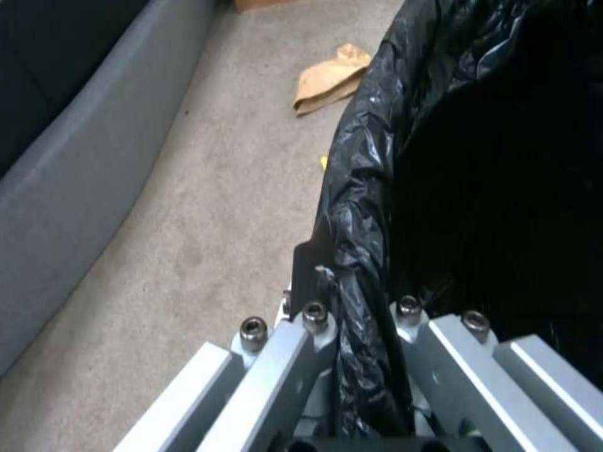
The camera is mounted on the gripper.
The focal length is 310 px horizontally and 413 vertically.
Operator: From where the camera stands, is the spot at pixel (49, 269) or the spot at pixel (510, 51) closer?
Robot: the spot at pixel (510, 51)
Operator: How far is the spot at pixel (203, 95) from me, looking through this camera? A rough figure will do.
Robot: 0.84 metres
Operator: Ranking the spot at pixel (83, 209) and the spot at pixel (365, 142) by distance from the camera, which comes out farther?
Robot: the spot at pixel (83, 209)
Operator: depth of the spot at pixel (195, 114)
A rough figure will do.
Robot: 0.79 metres
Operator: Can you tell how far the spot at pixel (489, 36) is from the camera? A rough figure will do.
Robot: 0.15 metres
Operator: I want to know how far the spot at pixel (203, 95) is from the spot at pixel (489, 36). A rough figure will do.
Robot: 0.80 metres
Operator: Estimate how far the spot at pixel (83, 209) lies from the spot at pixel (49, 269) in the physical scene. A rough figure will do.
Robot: 0.09 metres
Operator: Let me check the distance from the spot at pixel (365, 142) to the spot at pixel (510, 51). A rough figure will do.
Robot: 0.09 metres
